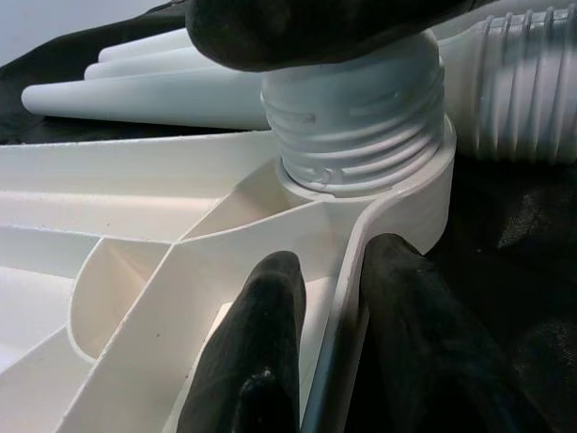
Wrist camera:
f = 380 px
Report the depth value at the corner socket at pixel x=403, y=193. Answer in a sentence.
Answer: I'd estimate 10 centimeters.
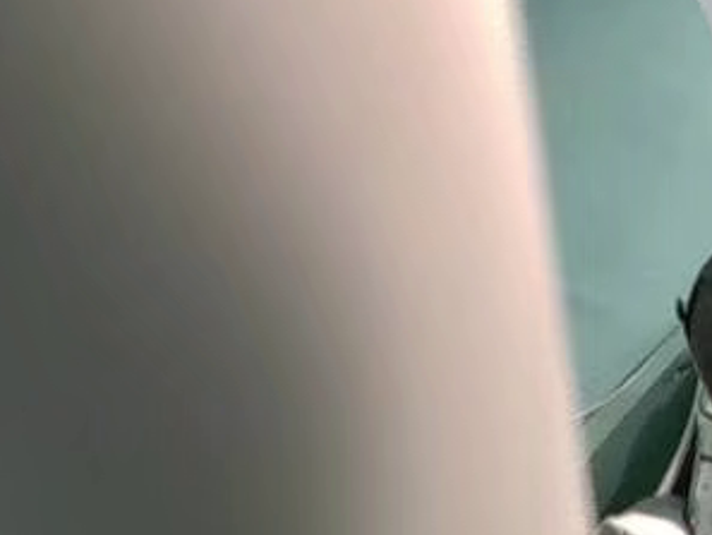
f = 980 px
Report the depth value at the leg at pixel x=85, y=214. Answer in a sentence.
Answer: I'd estimate 9 centimeters.
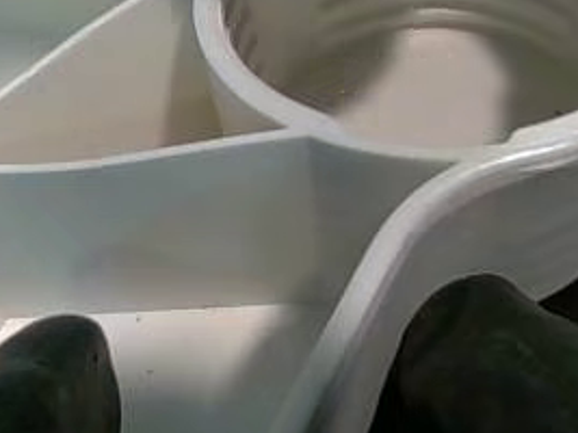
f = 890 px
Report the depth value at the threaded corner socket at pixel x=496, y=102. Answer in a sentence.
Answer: I'd estimate 14 centimeters.
